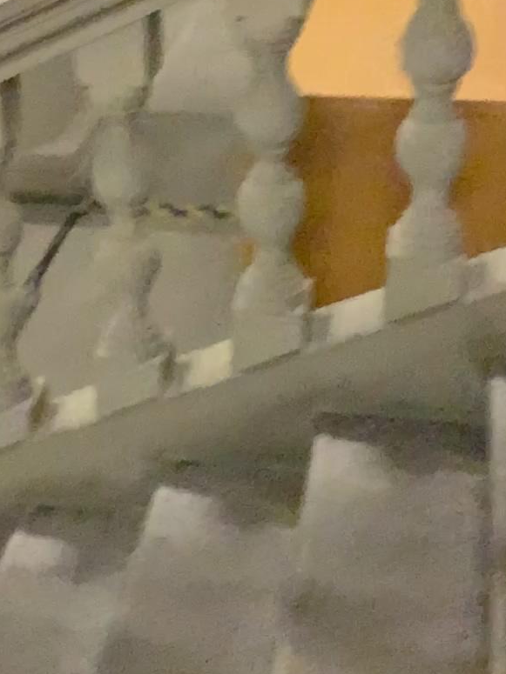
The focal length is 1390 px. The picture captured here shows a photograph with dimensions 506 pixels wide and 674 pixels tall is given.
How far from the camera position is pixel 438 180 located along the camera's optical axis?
240 centimetres

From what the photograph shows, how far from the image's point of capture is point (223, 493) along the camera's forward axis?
2637 mm

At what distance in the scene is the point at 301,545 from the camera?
2.43m

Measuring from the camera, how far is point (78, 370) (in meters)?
2.71

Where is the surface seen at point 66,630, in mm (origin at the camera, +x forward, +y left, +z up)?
(2473, 330, -517)

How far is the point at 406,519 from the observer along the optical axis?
7.60 feet

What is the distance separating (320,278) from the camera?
2.55 m

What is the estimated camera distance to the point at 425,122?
2.33m

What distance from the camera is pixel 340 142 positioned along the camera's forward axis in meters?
2.55

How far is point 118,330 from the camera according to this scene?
2693mm
